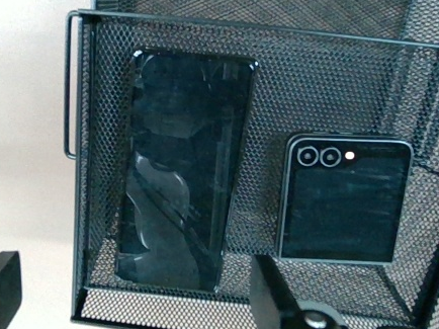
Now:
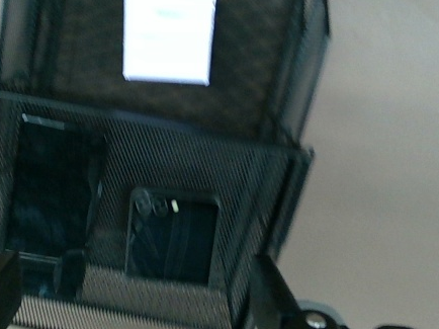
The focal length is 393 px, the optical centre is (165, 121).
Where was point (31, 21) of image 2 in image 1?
out of view
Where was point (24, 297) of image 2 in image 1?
[143, 292]
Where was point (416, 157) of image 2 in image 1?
out of view
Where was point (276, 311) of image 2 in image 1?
on the gripper
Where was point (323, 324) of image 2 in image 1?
on the gripper
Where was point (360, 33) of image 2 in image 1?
out of view
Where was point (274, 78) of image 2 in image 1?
out of view
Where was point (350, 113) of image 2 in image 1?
out of view
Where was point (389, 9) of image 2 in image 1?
out of view
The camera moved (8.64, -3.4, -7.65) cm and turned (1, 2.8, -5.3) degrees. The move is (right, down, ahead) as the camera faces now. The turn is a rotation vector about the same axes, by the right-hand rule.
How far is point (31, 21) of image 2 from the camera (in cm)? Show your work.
In image 1: out of view, so can't triangulate
Depth by eye ≈ 35.0 cm
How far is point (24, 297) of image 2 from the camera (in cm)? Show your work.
In image 1: (143, 292)
Lens distortion: small
With the camera's turn undone = (143, 292) rotated by (-1, -2.8, 5.3) degrees = (107, 297)
Disparity in x = 107 - 24 = 83 px
Pixels from centre = 107 - 165 = -58 px
Depth = (focal length * move right - pixels from centre * move ahead) / disparity = (393 * 8.64 - (-58) * (-7.65)) / 83 = (3395.52 - 443.7) / 83 = 2951.82 / 83 = 35.6 cm
